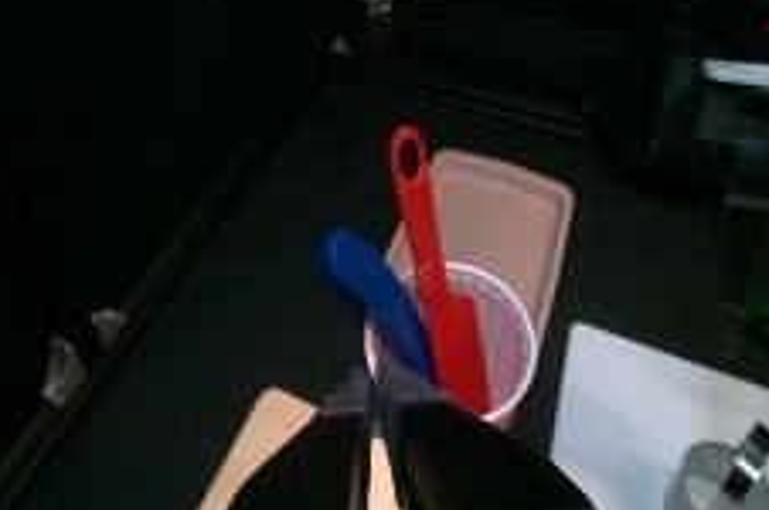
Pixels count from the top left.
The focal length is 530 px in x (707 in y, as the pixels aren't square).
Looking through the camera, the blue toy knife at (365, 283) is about 29 centimeters away.
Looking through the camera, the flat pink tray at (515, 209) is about 54 centimeters away.
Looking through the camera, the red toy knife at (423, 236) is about 31 centimeters away.
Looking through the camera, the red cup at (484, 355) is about 35 centimeters away.
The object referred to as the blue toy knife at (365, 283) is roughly 9 centimeters long.
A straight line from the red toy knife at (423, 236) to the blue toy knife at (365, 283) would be 5 centimeters long.
